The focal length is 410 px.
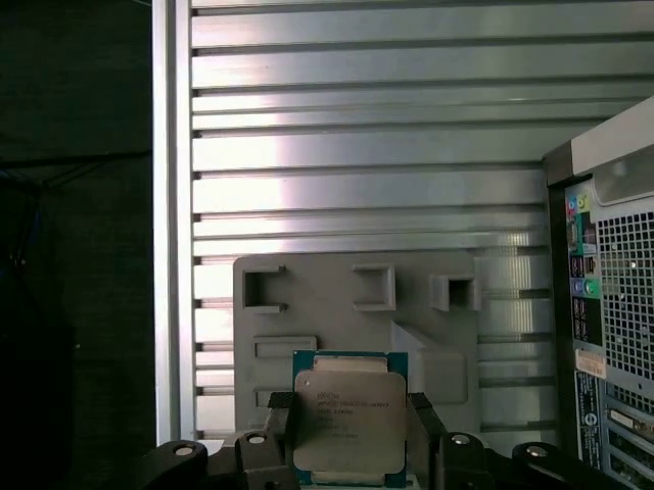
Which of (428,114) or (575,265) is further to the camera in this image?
(428,114)

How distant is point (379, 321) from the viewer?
36.4cm

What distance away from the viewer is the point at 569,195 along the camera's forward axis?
0.347 metres

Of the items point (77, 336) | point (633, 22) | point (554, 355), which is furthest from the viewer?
point (77, 336)

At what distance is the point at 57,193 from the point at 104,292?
345 millimetres

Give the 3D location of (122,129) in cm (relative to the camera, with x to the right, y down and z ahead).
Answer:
(-63.3, -37.5, 125.5)

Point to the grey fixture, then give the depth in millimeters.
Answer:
(327,327), 364 millimeters

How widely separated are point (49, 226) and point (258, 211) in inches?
46.03

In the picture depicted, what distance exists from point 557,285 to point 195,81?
1.246 feet

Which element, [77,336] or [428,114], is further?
[77,336]

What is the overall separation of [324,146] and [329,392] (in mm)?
272

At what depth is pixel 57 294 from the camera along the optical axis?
4.020ft

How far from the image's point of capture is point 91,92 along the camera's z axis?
1267mm

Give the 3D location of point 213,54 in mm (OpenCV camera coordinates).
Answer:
(-108, -188, 389)

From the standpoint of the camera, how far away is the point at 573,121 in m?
0.375

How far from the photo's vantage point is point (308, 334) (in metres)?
0.364

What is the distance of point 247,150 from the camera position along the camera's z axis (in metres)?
0.380

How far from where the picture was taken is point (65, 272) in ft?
4.038
